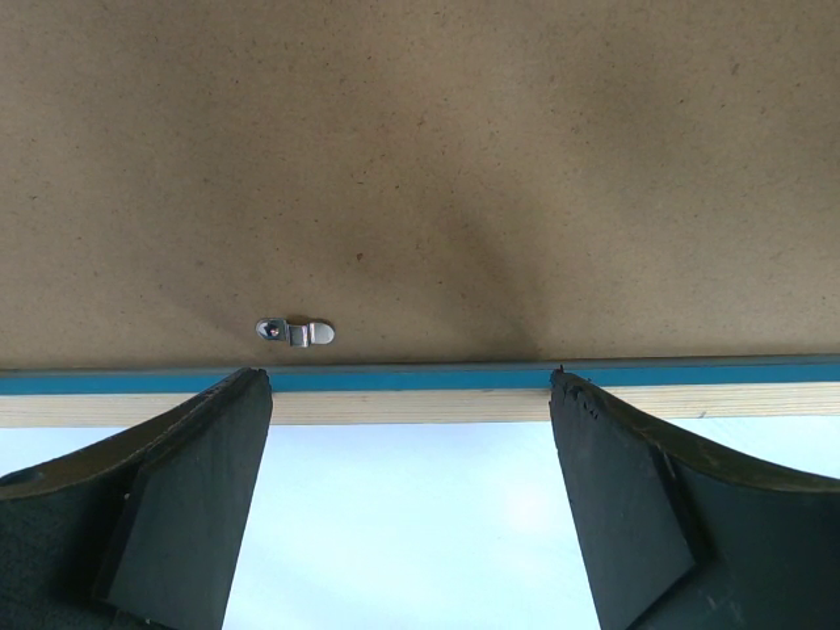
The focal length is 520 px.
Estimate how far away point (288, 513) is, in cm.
21.5
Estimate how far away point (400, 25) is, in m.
0.11
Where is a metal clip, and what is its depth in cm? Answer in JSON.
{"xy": [316, 334], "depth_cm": 15.3}
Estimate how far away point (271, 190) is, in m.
0.13
